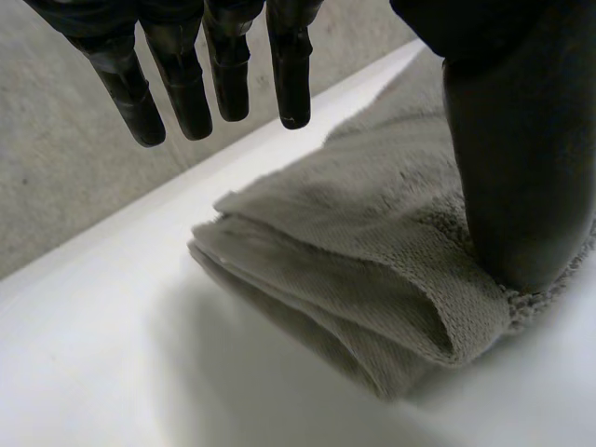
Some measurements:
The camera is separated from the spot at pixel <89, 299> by 38.7 cm.
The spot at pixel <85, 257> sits 47.6 cm from the camera.
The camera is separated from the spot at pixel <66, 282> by 43.2 cm.
